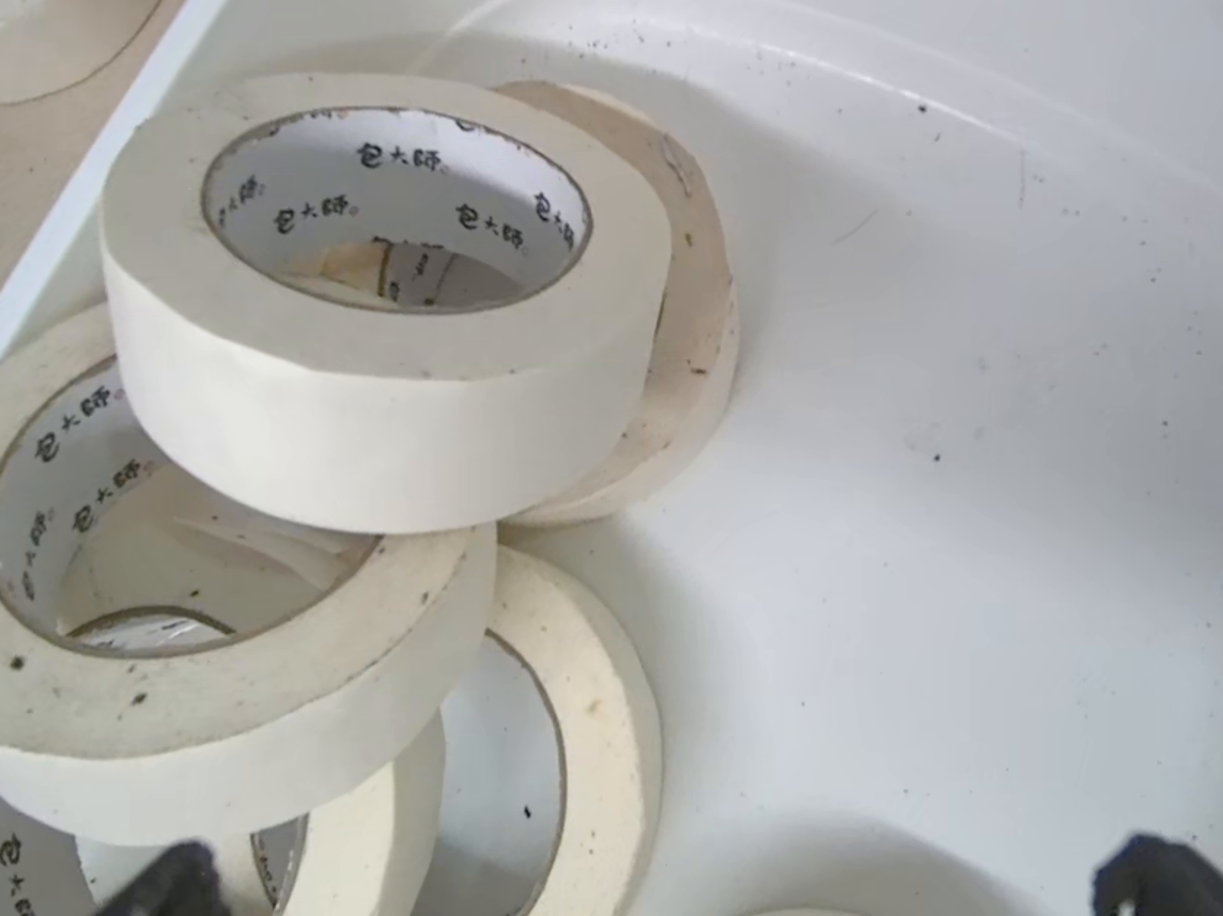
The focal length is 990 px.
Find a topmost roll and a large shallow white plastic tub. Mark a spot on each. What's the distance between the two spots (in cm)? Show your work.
Topmost roll: at (380, 394), depth ~ 17.5 cm
Large shallow white plastic tub: at (1184, 394), depth ~ 28.3 cm
Difference across the image ~ 19.9 cm
Depth difference = 28.3 - 17.5 = 10.8 cm
Straight-line distance = sqrt(difference across the image**2 + depth difference**2) = sqrt(19.9**2 + 10.8**2) = 22.6 cm
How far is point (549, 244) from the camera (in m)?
0.252
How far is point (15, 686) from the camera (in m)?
0.172
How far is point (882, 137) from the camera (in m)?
0.312
